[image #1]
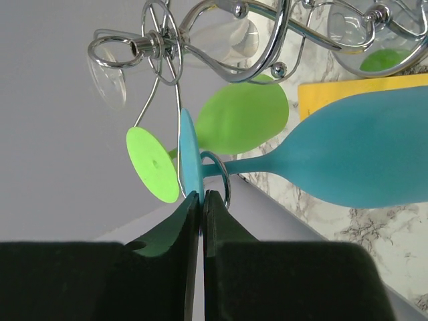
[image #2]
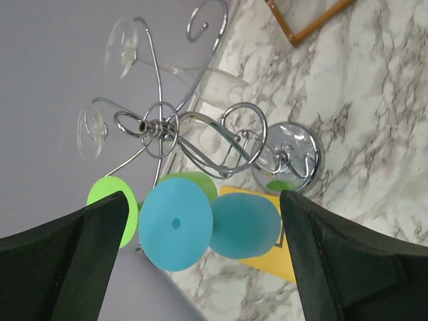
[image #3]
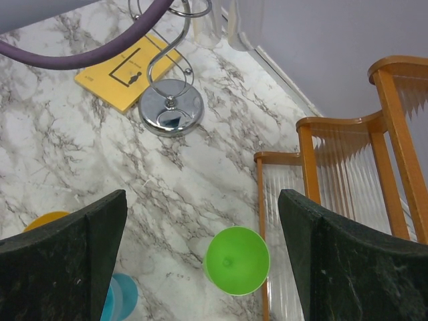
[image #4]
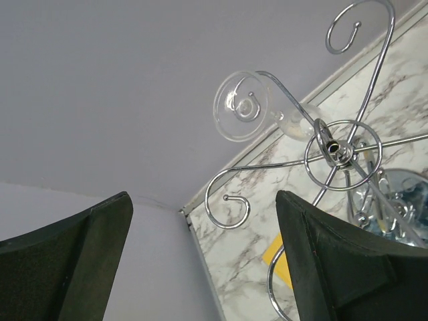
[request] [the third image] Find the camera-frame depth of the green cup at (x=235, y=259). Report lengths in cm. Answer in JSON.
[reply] {"answer_cm": 42.6}
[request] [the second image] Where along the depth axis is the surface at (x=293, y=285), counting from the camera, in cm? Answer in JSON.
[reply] {"answer_cm": 48.7}
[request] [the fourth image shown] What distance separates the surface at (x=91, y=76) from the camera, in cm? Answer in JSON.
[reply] {"answer_cm": 40.2}
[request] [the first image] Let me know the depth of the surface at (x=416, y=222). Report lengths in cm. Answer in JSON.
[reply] {"answer_cm": 39.3}
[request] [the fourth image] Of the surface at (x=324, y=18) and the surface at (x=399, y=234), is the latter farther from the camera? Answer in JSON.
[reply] {"answer": false}
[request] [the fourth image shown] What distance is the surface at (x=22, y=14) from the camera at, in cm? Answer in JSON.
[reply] {"answer_cm": 31.5}
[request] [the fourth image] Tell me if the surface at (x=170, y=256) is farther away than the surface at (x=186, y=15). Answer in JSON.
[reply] {"answer": true}
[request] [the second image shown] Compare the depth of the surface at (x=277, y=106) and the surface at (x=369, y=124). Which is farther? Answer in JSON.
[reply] {"answer": "surface at (x=277, y=106)"}
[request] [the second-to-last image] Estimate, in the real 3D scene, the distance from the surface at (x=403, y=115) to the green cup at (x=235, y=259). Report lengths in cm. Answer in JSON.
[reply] {"answer_cm": 30.7}
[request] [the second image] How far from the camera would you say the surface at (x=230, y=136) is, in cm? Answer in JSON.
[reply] {"answer_cm": 37.3}
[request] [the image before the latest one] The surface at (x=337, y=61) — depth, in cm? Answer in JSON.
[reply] {"answer_cm": 54.3}
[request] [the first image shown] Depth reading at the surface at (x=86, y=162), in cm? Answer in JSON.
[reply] {"answer_cm": 51.8}
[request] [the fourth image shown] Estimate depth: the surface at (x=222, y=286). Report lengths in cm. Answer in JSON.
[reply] {"answer_cm": 60.5}
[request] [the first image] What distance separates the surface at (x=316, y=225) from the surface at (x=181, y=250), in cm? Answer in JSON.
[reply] {"answer_cm": 55.1}
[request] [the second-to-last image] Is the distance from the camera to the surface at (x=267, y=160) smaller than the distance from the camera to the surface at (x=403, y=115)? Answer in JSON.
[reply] {"answer": false}
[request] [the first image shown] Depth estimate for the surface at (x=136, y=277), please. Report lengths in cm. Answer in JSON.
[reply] {"answer_cm": 4.3}
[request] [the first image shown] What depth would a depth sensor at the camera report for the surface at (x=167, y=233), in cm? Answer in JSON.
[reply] {"answer_cm": 8.5}
